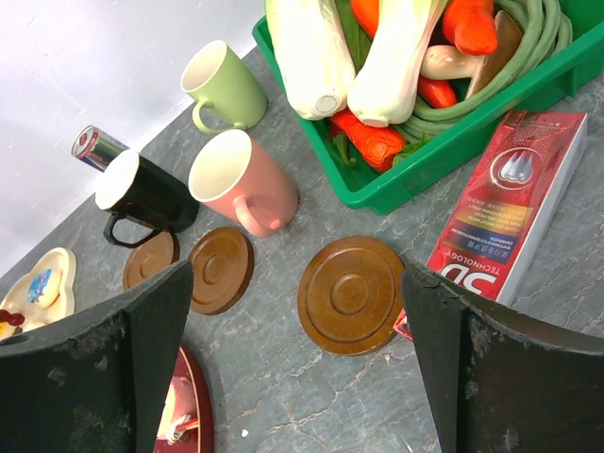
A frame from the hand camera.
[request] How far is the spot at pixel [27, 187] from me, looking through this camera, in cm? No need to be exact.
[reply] Approximately 74 centimeters.
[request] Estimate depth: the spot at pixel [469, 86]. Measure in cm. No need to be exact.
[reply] It's roughly 32 centimeters from the lens.
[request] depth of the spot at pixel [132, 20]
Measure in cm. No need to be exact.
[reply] I'd estimate 58 centimeters.
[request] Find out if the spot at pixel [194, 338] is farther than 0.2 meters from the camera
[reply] yes
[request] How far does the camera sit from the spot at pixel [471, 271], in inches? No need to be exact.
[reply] Depth: 10 inches.
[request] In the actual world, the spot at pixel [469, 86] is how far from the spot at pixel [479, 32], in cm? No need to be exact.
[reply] 8 centimeters or so.
